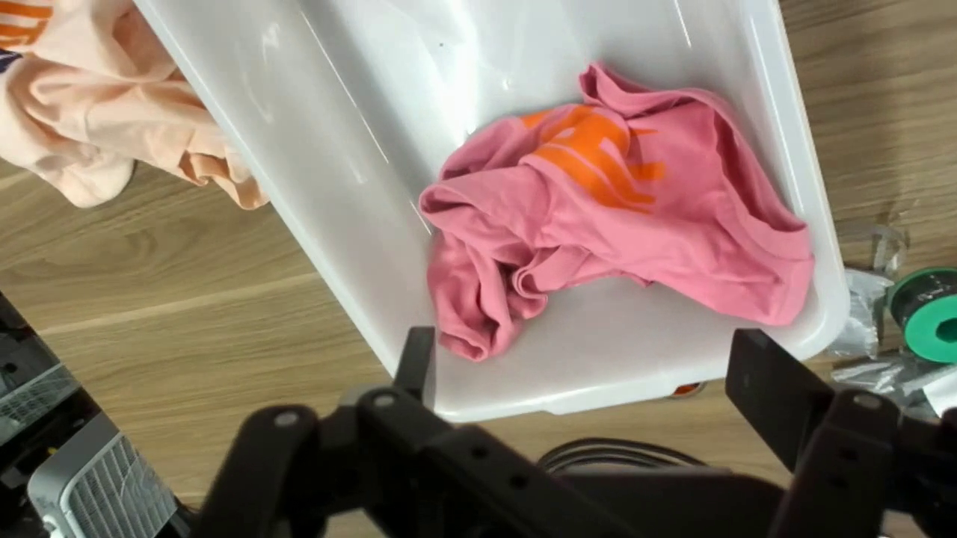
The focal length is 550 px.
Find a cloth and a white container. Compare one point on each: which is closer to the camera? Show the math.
Cloth: pixel (606, 187), depth: about 31.3 cm
White container: pixel (347, 87), depth: about 36.9 cm
Comparison: 31.3 < 36.9
Closer: cloth
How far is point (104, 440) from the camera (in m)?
1.556
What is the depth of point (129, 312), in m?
0.580
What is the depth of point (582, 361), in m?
0.351
